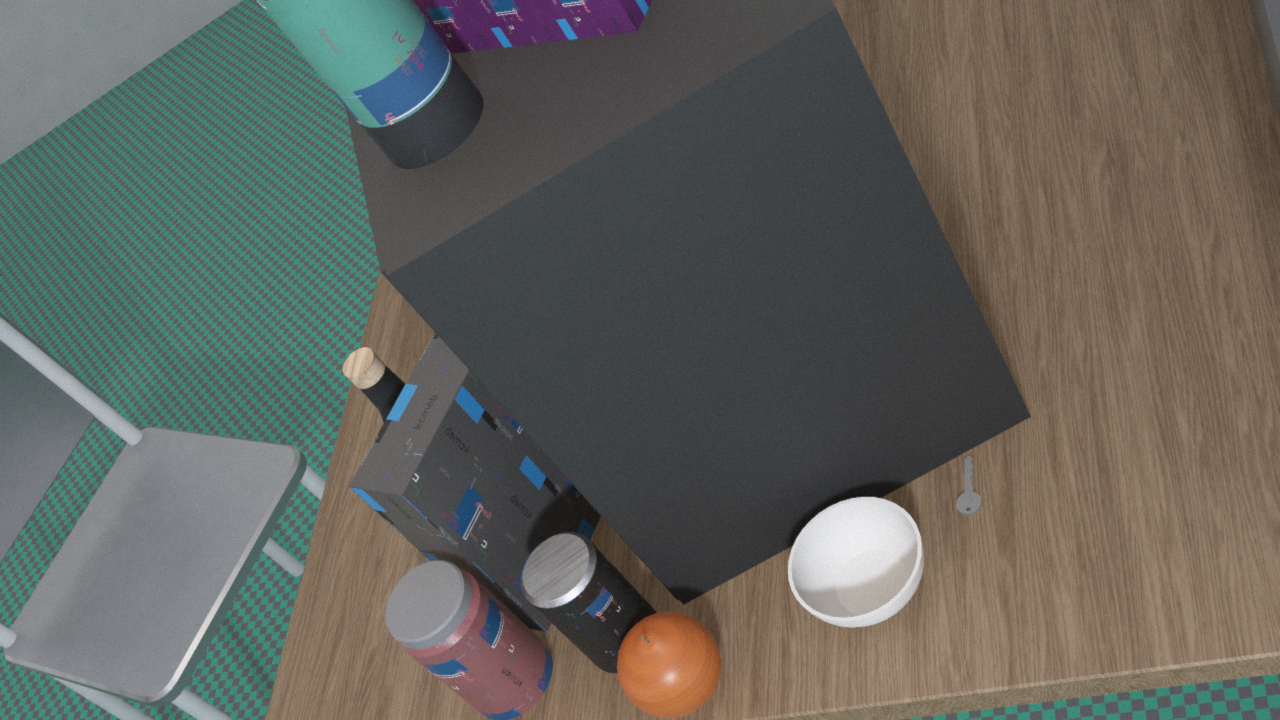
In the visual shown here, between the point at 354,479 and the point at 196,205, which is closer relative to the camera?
the point at 354,479

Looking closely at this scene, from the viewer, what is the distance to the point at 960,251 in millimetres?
1324

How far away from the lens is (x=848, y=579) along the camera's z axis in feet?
3.838

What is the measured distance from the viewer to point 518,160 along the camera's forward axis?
0.944 m

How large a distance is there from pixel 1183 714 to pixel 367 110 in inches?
57.10

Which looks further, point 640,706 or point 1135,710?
point 1135,710

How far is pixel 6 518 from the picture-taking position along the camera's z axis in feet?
7.723

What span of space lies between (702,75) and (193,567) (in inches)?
63.51

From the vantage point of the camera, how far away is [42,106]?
4.437 meters

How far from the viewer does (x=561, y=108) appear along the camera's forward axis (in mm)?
956

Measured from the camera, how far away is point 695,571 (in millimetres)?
1207

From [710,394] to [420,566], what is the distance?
0.286m

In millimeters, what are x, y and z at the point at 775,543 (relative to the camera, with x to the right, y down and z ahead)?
(109, 148, 1210)

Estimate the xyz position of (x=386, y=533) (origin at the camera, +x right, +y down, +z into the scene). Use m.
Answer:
(-0.243, 0.166, 1.441)

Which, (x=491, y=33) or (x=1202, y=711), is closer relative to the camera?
(x=491, y=33)

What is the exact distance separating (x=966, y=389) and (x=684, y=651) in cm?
29.2

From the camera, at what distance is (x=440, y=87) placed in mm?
959

